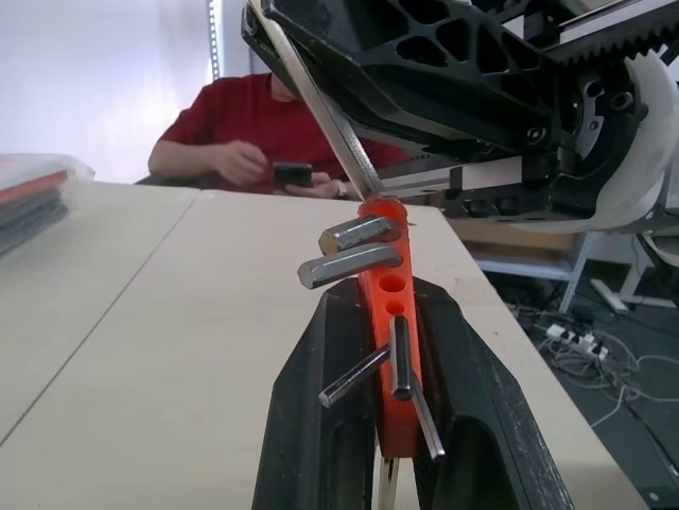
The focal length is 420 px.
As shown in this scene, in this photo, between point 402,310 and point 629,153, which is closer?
point 402,310

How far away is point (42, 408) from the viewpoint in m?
0.26

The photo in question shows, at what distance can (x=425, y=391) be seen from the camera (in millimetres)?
65

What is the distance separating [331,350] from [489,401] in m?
0.03

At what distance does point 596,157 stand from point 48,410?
31.7 cm

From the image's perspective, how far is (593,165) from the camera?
10.6 centimetres

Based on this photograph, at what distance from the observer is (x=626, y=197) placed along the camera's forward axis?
0.371 feet

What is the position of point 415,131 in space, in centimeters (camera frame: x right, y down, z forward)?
(1.6, -2.7, 9.0)

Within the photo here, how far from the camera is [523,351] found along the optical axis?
374 millimetres

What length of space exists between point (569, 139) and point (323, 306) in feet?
0.24

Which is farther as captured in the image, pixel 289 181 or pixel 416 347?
pixel 289 181

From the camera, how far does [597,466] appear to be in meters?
0.27

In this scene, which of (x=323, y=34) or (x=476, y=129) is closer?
(x=323, y=34)

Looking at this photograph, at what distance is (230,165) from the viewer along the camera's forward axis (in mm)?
890

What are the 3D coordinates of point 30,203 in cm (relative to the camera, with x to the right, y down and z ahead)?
(-33.2, -5.8, 44.5)

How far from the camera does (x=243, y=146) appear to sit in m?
0.90

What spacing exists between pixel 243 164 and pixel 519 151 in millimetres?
841

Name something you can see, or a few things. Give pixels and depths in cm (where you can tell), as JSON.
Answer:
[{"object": "red shirt", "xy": [249, 133]}, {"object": "hex key holder", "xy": [390, 319], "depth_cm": 6.9}]
